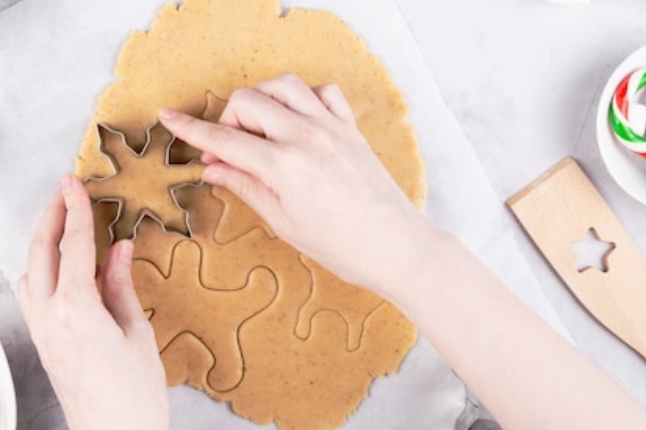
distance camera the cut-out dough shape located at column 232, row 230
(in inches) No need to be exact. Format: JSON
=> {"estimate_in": 31}
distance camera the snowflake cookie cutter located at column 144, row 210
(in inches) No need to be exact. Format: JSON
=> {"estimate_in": 31}
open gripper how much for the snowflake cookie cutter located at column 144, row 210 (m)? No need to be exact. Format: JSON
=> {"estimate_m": 0.08}
